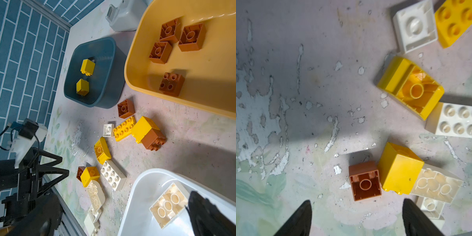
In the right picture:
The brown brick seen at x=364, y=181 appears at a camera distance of 148 millimetres.
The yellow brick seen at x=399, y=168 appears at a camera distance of 129 millimetres.
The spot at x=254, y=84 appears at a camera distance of 132 millimetres.
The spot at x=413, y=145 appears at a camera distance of 159 millimetres.
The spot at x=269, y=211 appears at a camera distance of 162 millimetres.
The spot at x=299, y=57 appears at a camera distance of 130 millimetres.
